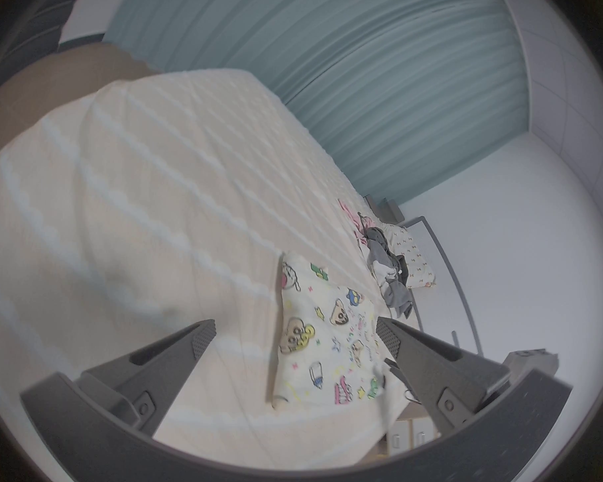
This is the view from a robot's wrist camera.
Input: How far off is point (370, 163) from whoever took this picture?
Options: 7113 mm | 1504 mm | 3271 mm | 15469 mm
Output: 1504 mm
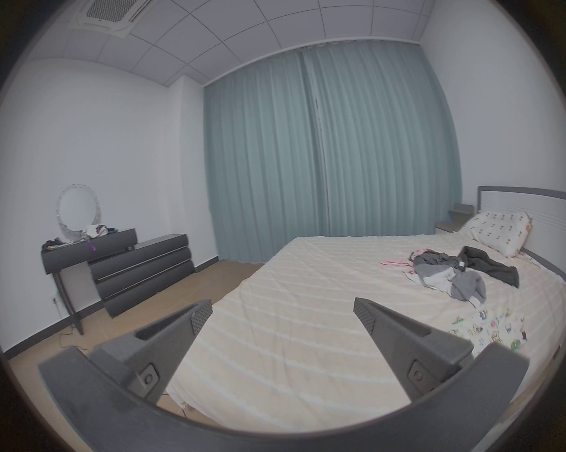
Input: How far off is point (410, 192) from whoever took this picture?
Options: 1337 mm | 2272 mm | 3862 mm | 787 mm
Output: 1337 mm
